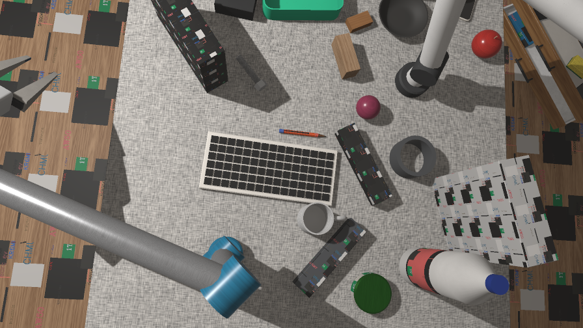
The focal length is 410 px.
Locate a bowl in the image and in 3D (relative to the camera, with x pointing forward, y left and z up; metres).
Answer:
[403,17], at (1.033, -0.283, 0.370)

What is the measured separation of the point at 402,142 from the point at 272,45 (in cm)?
38.5

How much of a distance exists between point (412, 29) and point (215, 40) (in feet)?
1.688

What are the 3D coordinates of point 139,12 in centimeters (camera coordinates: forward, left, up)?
(96.3, 35.7, 35.7)

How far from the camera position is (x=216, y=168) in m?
0.910

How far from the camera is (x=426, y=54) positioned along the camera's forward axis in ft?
2.751

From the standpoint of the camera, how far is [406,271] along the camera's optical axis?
893 mm

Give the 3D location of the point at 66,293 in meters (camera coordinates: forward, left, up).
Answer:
(1.692, 0.931, -0.536)

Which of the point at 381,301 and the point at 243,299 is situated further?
the point at 381,301

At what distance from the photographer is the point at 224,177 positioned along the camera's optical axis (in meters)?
0.909

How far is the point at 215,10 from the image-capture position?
971mm

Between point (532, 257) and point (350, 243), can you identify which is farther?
point (350, 243)

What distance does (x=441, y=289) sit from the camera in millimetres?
748

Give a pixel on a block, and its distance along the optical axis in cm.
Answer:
(345,56), 95.3 cm

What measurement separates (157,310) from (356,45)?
76.1 centimetres

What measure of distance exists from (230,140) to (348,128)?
0.887 feet

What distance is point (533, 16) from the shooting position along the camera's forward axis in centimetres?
186.4

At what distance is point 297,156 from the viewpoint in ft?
3.066

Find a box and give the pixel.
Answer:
(496, 213)

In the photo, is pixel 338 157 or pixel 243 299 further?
pixel 338 157
